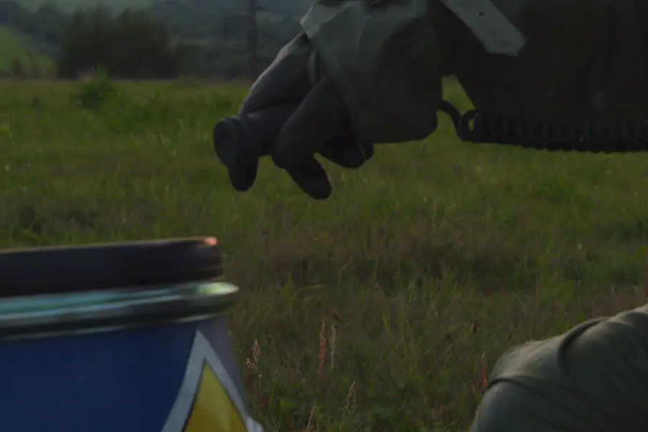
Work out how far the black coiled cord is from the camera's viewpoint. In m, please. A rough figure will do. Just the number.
2.2
